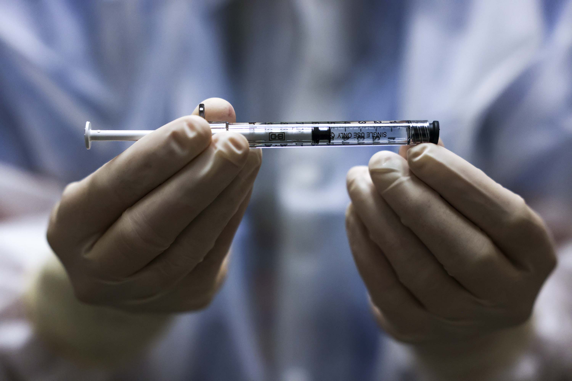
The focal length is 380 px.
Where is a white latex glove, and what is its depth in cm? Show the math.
Pixel: (444, 247)
Endpoints: (353, 168), (524, 320)
Span in pixels = sqrt((524 - 353)**2 + (320 - 168)**2) = 229 px
Real span ~ 10.0 cm
Distance = focal length * real span / span in pixels = 380 * 10.0 / 229 = 16.6 cm
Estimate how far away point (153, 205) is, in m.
0.151
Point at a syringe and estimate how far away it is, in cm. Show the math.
Pixel: (308, 132)
Endpoints: (84, 135), (436, 132)
Span in pixels = sqrt((436 - 84)**2 + (135 - 132)**2) = 352 px
Real span ~ 16.0 cm
Distance = focal length * real span / span in pixels = 380 * 16.0 / 352 = 17.3 cm
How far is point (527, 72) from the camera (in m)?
0.233
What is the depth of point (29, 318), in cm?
21.8
